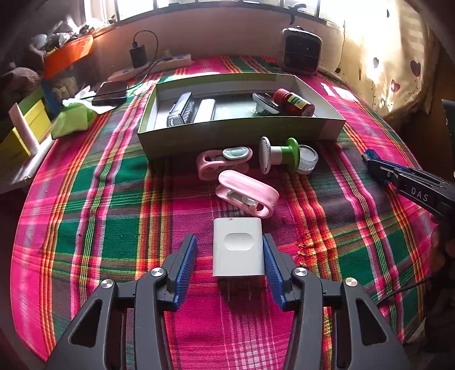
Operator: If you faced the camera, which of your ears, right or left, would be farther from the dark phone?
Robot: left
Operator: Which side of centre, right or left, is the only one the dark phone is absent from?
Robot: right
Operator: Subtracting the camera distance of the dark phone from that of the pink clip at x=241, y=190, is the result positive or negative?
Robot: negative
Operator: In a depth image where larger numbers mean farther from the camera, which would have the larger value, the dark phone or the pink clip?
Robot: the dark phone
